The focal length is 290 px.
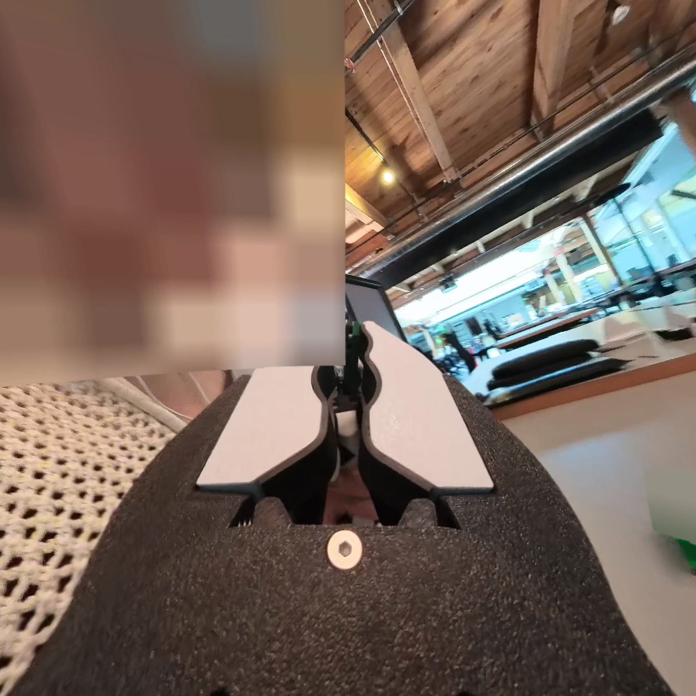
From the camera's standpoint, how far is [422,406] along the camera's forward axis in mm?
83

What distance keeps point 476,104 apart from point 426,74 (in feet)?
3.262

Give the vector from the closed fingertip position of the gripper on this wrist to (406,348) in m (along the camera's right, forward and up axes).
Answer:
(0.021, -0.035, -0.010)

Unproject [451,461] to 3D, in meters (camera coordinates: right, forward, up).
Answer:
(0.024, 0.068, -0.026)

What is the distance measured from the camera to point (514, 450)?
0.071m

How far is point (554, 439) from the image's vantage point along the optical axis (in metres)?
0.308

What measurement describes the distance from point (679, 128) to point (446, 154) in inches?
111.18

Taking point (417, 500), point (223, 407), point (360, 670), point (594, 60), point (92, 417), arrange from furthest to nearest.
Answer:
point (594, 60) → point (92, 417) → point (223, 407) → point (417, 500) → point (360, 670)

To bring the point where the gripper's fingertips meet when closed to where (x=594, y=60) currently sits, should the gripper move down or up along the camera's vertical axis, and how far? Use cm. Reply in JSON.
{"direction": "up", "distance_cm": 340.1}

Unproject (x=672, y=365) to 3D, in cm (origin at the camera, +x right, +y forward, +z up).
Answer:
(39.3, 35.4, -2.1)

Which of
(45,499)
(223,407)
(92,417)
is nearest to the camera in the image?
(223,407)

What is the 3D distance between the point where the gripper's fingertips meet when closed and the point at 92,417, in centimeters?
16.6

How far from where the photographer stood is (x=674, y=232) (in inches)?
178.47

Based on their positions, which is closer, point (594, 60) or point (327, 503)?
point (327, 503)

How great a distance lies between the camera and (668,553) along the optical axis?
5.45 inches

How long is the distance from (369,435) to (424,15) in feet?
11.950

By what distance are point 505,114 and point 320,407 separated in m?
5.242

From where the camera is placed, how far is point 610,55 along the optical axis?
3477mm

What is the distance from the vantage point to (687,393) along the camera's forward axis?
294 mm

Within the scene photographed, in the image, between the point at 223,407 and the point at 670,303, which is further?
the point at 670,303

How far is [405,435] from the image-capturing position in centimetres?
7.4

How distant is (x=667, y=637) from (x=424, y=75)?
401.5 centimetres

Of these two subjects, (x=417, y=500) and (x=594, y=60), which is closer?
(x=417, y=500)

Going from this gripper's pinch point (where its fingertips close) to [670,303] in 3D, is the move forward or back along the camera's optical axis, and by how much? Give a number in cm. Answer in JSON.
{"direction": "forward", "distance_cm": 78.4}

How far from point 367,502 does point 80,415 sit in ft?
0.636

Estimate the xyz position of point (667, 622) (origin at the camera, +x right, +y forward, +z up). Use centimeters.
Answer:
(12.2, 11.2, -10.5)

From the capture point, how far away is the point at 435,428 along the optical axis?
0.076m
